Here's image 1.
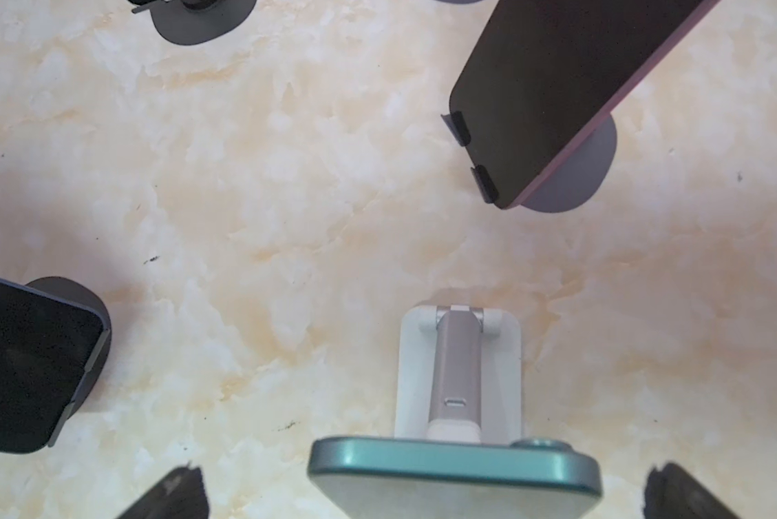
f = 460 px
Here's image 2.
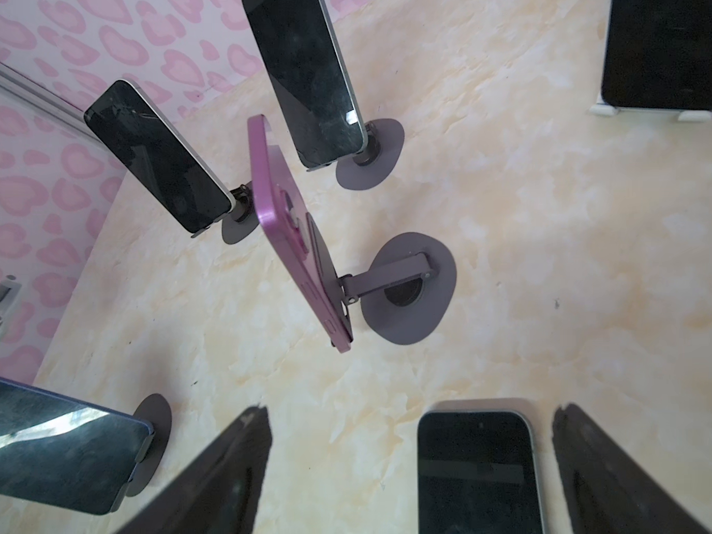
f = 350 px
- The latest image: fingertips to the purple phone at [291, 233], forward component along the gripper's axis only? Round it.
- 0.07m from the fingertips.
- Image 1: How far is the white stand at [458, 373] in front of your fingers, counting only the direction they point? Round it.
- It's 0.09m.
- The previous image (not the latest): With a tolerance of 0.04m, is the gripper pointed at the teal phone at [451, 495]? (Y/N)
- Y
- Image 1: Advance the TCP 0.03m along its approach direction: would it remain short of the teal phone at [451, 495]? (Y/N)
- N
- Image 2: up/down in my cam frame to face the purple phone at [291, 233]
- Should be up.
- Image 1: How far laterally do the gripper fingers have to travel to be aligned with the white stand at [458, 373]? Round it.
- Looks like 0.02m right.
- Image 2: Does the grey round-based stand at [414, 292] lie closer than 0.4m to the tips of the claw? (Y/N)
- Y
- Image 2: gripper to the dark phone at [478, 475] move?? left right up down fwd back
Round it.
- 0.04m right, 0.12m down and 0.05m forward.
